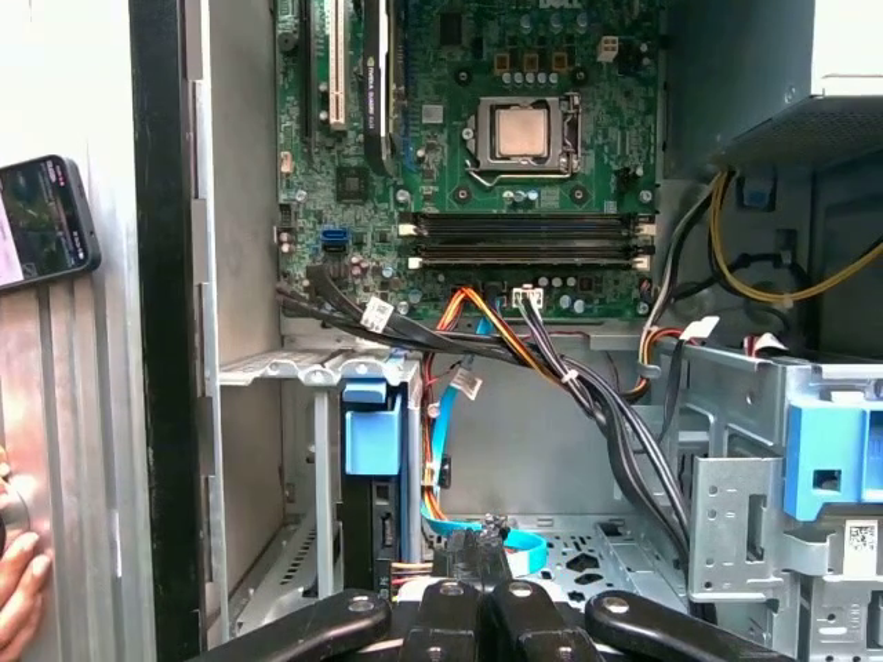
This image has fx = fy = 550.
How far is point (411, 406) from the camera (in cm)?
23.9
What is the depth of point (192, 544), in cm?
21.0
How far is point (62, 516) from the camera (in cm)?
39.2
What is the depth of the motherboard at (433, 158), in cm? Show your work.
Real size ≈ 24.2 cm
Opposite edges: (279, 158), (655, 160)
Apparent size = sqrt((655 - 279)^2 + (160 - 158)^2) = 376 px
Depth = focal length * real size / apparent size = 550 * 24.2 / 376 = 35.4 cm
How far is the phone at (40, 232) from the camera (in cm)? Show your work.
Real size ≈ 8.0 cm
Opposite edges: (23, 163), (52, 280)
Apparent size = sqrt((52 - 23)^2 + (280 - 163)^2) = 121 px
Depth = focal length * real size / apparent size = 550 * 8.0 / 121 = 36.4 cm
